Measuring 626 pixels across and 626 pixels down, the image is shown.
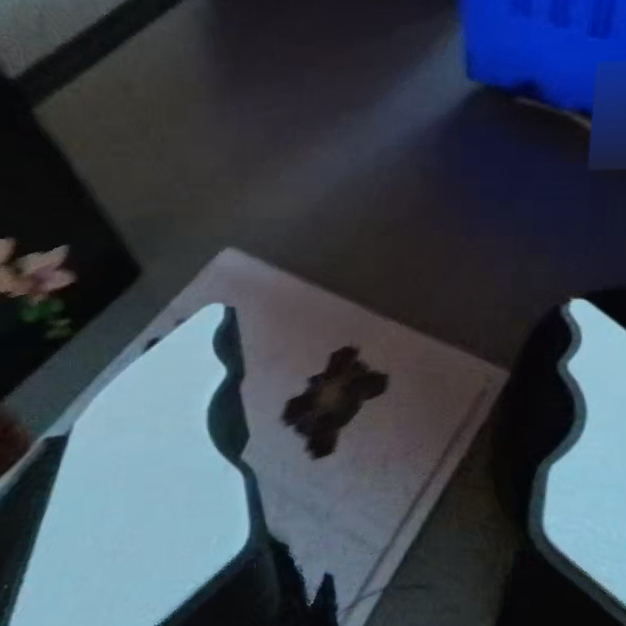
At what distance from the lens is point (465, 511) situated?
0.23 meters

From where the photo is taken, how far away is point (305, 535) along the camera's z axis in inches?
9.43

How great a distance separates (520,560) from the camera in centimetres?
20.9

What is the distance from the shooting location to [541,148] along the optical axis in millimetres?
342

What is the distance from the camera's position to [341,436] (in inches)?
10.31

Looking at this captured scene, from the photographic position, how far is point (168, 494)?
0.268 ft

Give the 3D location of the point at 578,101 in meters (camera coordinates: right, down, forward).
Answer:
(0.158, -0.121, 0.333)

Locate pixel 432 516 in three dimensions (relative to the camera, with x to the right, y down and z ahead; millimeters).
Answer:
(50, 84, 231)

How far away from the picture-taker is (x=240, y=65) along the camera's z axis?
458mm

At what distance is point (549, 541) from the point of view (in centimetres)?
6.7

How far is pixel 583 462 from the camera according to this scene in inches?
3.03

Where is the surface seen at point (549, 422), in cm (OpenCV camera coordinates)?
(9.8, 4.6, 22.6)
